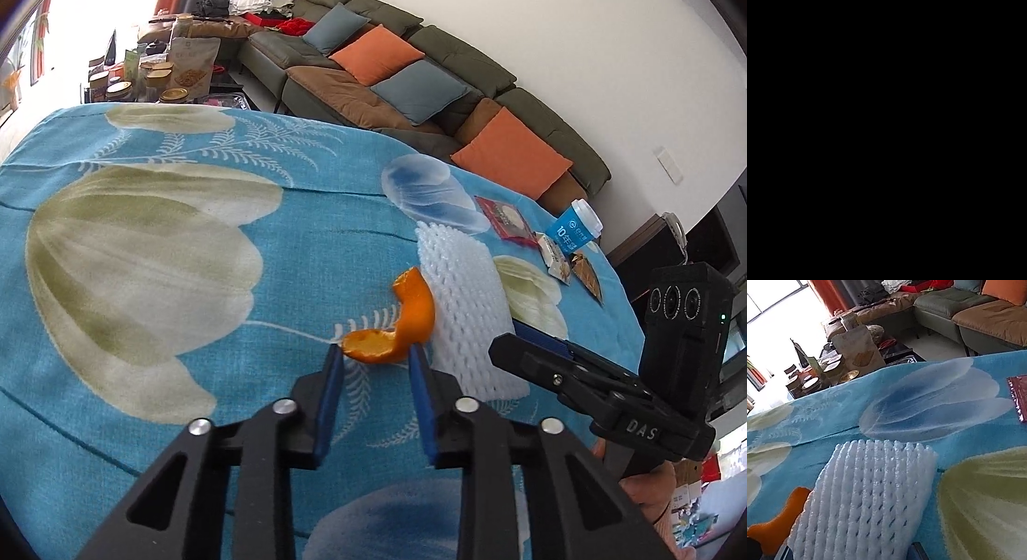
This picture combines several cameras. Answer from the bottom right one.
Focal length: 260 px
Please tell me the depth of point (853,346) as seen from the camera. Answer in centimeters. approx. 101 cm
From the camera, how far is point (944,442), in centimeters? approx. 17 cm
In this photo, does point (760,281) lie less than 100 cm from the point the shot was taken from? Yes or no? no
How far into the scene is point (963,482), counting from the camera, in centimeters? approx. 14 cm
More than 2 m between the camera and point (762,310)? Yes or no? yes
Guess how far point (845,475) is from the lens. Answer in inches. approx. 5 in
